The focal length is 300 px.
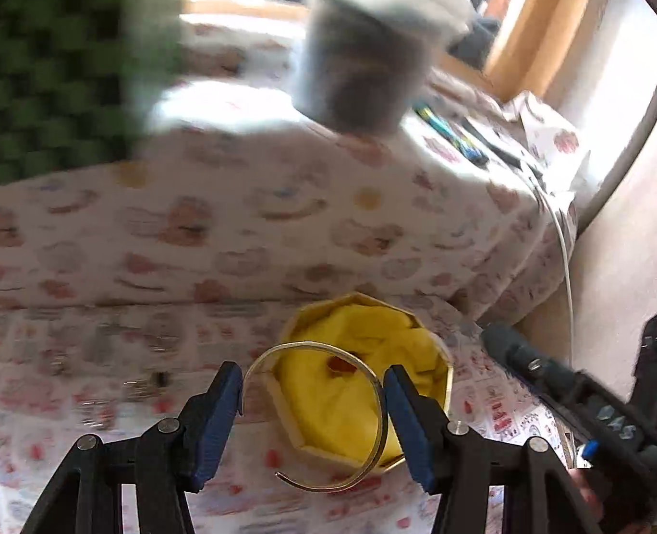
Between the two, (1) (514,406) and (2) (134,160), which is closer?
(2) (134,160)

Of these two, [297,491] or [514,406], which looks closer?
[297,491]

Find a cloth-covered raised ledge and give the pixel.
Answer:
(264, 212)

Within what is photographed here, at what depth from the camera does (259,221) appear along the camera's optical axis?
0.170 metres

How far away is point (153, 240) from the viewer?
156mm

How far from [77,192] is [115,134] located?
5.9 cm

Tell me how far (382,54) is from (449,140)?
0.352 feet

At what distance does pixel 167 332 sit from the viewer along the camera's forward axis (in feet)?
0.635

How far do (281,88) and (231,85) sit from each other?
0.037m

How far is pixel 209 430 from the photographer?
0.239ft

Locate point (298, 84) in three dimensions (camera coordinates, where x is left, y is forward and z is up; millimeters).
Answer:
(16, 149, 108)

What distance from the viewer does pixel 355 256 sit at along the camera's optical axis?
22.1 centimetres

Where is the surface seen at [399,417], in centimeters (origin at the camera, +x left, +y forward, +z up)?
(-2.6, 9.1, -5.2)

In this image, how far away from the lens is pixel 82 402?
0.135 meters

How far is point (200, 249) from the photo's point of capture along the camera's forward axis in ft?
0.569

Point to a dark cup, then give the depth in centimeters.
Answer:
(355, 73), 13.0 centimeters

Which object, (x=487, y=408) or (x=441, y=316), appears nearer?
(x=487, y=408)

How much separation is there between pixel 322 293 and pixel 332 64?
177 millimetres

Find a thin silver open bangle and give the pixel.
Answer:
[379,405]

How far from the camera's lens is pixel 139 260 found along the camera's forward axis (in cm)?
16.5
